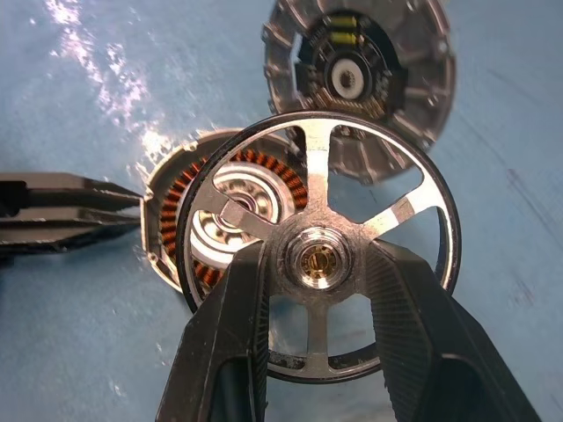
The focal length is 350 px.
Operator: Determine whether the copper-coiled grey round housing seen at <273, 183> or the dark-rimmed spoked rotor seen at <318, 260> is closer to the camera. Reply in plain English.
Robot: The dark-rimmed spoked rotor is closer.
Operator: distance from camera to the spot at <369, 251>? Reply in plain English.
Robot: Approximately 4 inches.
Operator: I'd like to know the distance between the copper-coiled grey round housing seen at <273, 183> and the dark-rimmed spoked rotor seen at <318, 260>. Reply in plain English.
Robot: I get 4 inches.
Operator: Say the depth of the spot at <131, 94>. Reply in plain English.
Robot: Around 10 inches.
